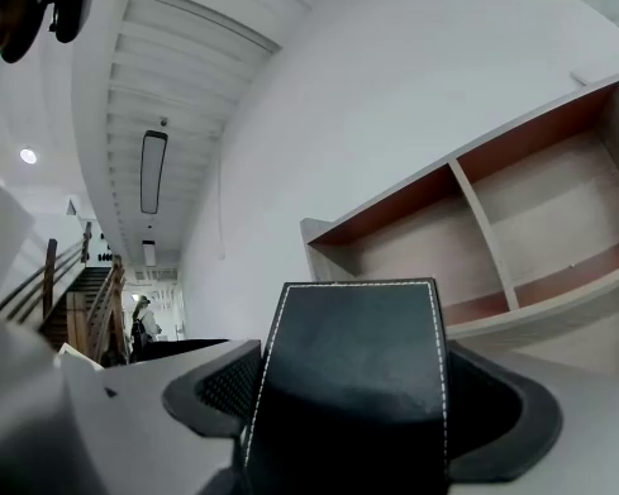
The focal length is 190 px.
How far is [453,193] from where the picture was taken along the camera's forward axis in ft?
0.956

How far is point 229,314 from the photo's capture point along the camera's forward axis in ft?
4.012

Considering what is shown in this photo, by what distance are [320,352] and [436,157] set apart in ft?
1.361

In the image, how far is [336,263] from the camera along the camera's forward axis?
0.438m

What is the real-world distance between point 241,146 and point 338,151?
3.071 feet

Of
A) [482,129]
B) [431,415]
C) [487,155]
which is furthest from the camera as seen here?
[482,129]

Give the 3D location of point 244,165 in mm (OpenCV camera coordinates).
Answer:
(-391, -480, 1090)

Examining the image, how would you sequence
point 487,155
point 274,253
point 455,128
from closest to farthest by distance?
point 487,155
point 455,128
point 274,253

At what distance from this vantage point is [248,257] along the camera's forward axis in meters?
0.969

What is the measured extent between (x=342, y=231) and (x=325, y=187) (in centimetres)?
23.4

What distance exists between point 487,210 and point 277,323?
36.5cm

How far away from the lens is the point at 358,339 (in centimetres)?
9.3

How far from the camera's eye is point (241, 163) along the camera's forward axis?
1.148 m

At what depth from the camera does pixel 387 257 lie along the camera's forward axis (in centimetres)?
40.3

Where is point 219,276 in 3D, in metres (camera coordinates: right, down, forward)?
(-0.660, 0.208, 1.376)

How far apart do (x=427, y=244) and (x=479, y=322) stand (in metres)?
0.202

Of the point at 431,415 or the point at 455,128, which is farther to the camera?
the point at 455,128

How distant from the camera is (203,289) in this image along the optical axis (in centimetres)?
183.3

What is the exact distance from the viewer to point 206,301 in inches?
68.10

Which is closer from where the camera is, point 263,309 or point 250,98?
point 263,309

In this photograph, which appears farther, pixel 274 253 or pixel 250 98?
pixel 250 98

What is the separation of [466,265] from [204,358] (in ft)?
1.274

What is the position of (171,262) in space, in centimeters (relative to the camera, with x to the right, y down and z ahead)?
(-288.8, 29.9, 371.4)
